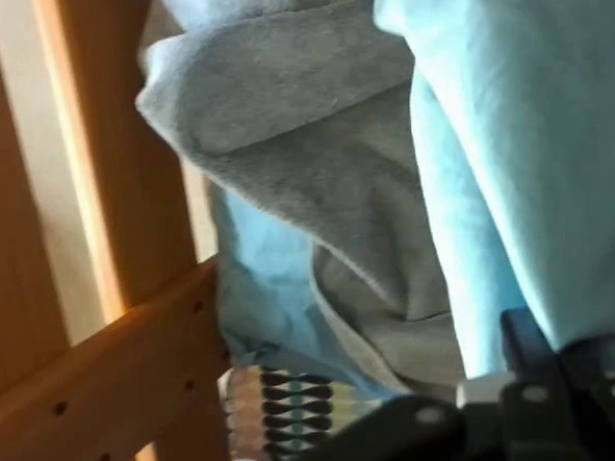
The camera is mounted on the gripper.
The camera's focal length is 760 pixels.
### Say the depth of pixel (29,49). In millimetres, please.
720 mm

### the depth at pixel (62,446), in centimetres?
68.7 cm

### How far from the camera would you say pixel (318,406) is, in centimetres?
95.4 cm

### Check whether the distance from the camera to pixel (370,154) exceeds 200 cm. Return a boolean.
False

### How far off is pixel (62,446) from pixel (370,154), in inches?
14.6 in

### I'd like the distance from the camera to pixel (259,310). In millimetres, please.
847 mm

